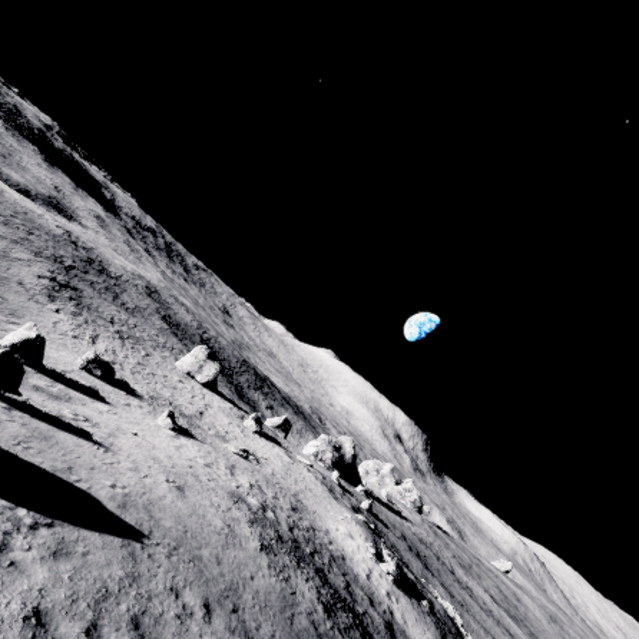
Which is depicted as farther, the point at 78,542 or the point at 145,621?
the point at 78,542

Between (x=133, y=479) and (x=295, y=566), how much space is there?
8667mm

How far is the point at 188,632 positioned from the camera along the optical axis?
10.3 meters

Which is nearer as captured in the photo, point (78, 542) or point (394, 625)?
point (78, 542)

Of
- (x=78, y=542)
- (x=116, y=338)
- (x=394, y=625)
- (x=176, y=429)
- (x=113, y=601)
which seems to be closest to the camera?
(x=113, y=601)

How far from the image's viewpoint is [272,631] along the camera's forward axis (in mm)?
13030

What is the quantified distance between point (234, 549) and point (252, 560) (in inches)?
36.0

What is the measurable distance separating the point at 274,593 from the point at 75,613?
8.77 metres

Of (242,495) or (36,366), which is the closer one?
(242,495)

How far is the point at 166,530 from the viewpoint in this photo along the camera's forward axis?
47.2ft

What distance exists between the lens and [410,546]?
60.9 m

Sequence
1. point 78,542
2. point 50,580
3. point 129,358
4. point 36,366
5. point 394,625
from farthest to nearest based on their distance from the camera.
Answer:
point 129,358 > point 36,366 > point 394,625 > point 78,542 > point 50,580

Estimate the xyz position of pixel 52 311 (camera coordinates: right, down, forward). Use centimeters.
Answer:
(-2718, -44, 4838)

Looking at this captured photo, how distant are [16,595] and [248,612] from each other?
7.09 meters

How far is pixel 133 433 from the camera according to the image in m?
24.4

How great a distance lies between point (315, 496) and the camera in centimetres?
3998

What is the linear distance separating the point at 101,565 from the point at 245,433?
41.2 metres

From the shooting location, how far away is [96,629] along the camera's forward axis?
27.9 ft

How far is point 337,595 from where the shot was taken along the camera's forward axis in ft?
69.0

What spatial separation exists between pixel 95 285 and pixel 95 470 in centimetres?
6083

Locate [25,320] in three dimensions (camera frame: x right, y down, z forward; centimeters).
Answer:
(-2578, 38, 4168)

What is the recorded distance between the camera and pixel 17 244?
191 feet

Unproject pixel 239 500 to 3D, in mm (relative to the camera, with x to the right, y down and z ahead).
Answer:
(-4212, 9790, 23937)
